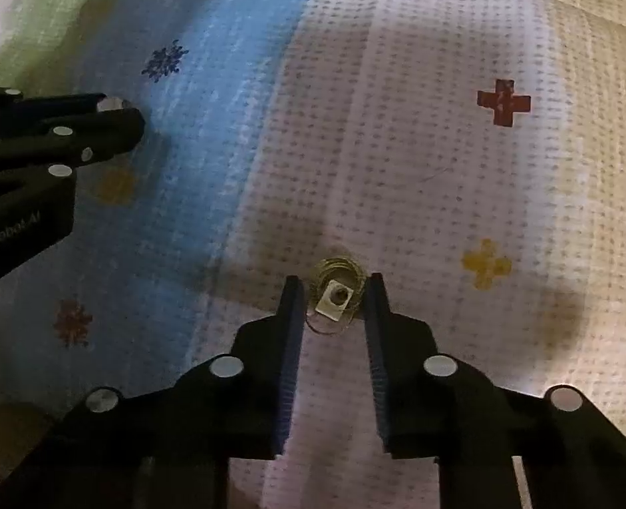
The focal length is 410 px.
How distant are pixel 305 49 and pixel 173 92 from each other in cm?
5.7

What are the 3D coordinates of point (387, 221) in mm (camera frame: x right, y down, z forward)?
(24, -10, 129)

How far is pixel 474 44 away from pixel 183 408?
15.1 centimetres

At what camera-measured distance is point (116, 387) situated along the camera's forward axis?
5.37 inches

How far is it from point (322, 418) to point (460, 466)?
7.3cm

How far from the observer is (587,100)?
0.121 metres

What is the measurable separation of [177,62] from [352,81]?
0.077m

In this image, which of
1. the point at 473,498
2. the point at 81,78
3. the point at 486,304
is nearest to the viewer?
the point at 473,498

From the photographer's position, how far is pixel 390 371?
0.081m

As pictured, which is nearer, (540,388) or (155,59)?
(540,388)

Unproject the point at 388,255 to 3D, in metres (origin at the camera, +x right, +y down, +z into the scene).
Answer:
(0.023, 0.001, 0.127)

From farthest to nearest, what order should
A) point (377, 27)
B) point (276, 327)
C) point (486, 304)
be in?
point (377, 27)
point (486, 304)
point (276, 327)

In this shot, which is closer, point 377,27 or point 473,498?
point 473,498

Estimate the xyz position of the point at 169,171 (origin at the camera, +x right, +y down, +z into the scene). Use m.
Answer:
(-0.055, -0.030, 0.146)

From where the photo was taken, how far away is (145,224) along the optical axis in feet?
0.476

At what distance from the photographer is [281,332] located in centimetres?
9.3

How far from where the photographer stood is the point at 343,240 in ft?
0.428

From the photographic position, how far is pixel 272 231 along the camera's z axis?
0.135 metres

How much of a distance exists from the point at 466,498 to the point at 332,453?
0.078 metres

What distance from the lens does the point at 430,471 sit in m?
0.113

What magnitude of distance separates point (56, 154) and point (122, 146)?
43mm

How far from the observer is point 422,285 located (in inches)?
4.87
